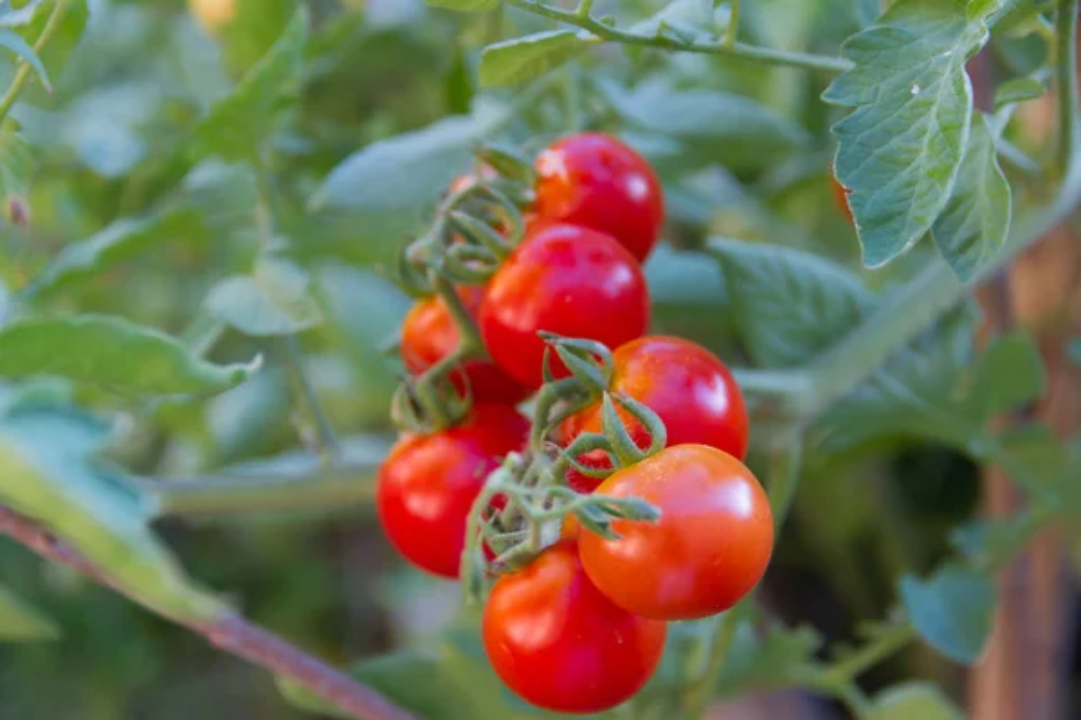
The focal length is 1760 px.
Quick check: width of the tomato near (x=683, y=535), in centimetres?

That'd be about 2.7 centimetres.

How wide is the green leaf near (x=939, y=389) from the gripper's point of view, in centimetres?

The green leaf near (x=939, y=389): about 2.6 centimetres.

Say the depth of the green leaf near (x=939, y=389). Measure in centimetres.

Estimated at 38.1 centimetres.

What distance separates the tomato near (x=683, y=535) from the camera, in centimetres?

Somewhere near 24.7 centimetres.

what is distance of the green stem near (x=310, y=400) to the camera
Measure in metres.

The depth is 0.392 metres.

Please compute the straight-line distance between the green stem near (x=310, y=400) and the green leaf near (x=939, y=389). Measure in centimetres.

13.8 centimetres or so.

